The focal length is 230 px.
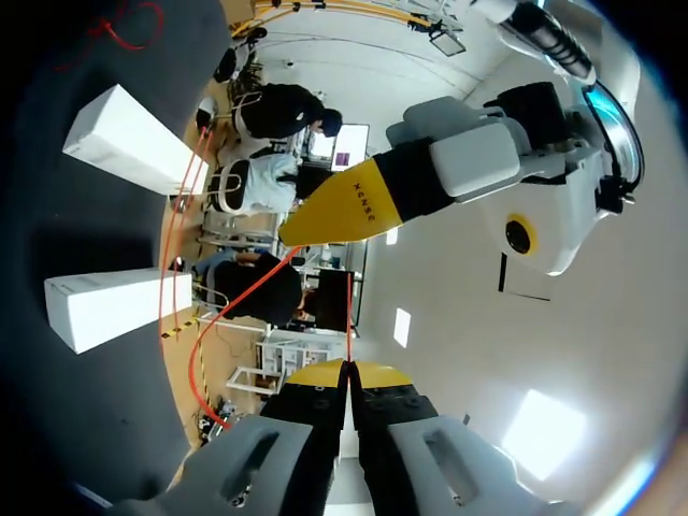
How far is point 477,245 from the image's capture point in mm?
2047

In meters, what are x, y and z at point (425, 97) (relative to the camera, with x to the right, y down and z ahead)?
(1.010, -2.214, 2.319)

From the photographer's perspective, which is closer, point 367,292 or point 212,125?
point 212,125

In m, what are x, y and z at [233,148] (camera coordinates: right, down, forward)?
(-1.108, -1.088, 1.766)

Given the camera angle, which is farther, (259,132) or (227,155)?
(227,155)

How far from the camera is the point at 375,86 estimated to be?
2267 millimetres

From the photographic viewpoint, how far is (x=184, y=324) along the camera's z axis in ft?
4.87

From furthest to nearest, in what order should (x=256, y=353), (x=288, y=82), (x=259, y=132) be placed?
(x=256, y=353) > (x=288, y=82) > (x=259, y=132)

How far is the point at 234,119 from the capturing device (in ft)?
4.11

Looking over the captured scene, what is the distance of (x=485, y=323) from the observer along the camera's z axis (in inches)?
69.90

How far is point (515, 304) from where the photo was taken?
1436 mm

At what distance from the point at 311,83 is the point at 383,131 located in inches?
63.59

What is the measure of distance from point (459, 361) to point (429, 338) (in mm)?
755

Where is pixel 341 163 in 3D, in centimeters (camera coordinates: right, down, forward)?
(-9.1, -106.3, 228.2)

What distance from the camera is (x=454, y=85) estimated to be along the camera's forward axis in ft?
6.31

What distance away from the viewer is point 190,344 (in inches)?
62.05

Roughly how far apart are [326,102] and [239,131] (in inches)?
78.05

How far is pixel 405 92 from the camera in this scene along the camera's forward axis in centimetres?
231.2

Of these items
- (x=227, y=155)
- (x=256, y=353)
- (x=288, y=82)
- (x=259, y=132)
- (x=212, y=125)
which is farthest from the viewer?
(x=256, y=353)

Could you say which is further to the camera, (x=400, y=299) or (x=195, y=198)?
(x=400, y=299)

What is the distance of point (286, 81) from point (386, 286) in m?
4.25

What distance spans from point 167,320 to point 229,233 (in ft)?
3.11

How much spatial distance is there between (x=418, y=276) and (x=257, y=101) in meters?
3.10
